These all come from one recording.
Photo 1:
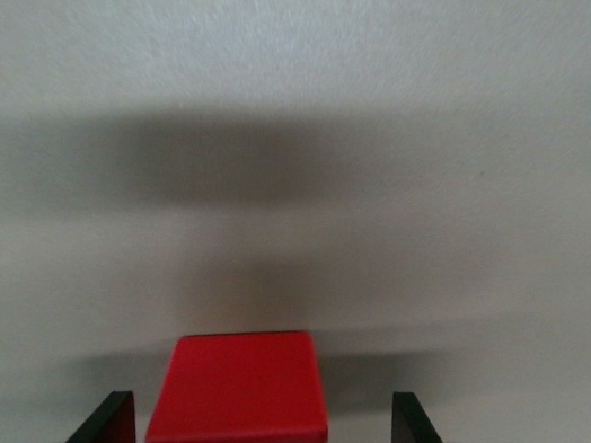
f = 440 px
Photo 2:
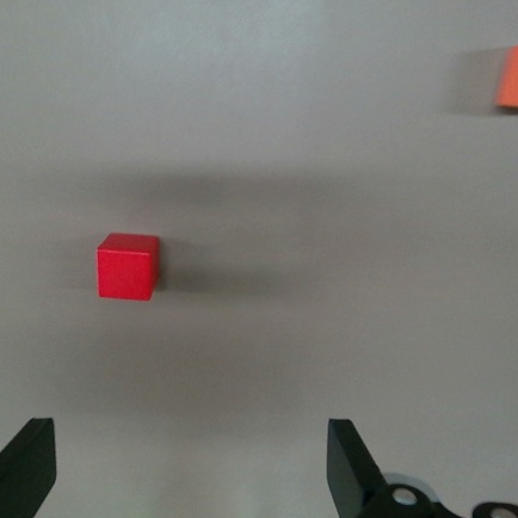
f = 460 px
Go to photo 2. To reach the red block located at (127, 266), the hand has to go left.
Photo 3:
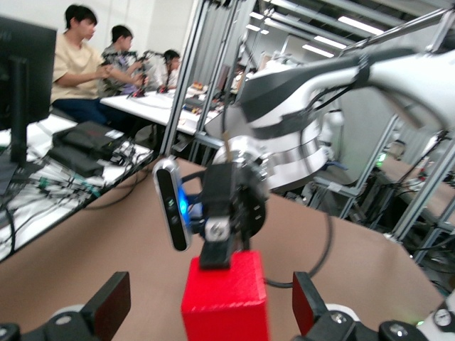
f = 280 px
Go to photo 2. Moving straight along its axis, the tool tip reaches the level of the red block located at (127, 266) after 10 in.
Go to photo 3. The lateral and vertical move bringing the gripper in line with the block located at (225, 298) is 0 in right and 2 in down.
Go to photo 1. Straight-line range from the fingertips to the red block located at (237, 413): 2 in.
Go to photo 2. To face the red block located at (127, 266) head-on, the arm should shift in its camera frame up.
